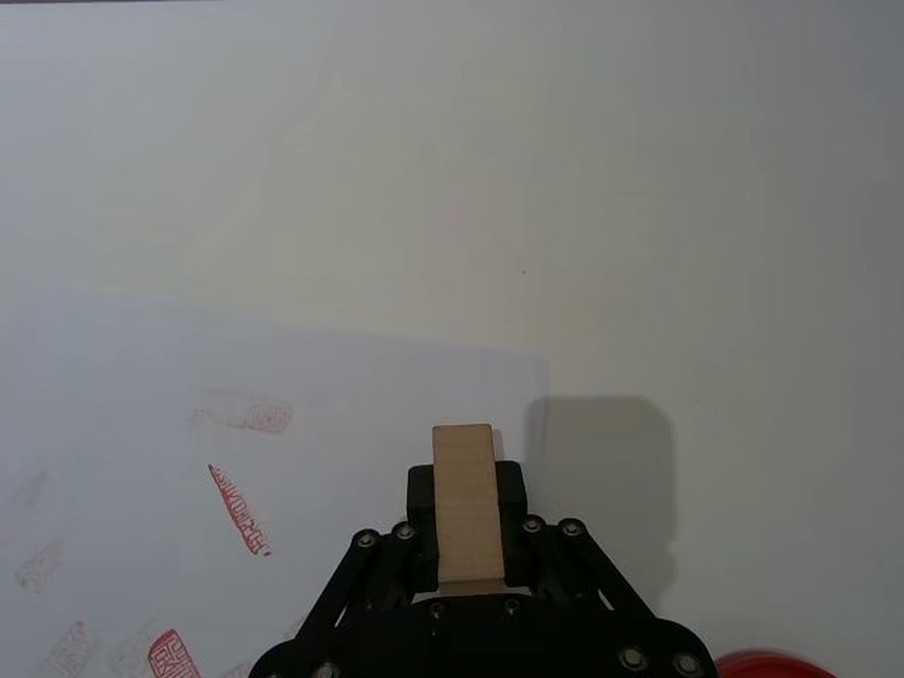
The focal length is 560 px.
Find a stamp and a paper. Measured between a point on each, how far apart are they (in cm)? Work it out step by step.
Stamp: pixel (252, 536), depth ≈ 20.1 cm
Paper: pixel (195, 458), depth ≈ 20.9 cm
Offset across the image ≈ 3.6 cm
Depth offset = 20.9 - 20.1 = 0.8 cm
Total distance = √(offset across the image² + depth offset²) = √(3.6² + 0.8²) = 3.7 cm
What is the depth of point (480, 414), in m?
0.208
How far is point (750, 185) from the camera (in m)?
0.225
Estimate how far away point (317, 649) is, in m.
0.100
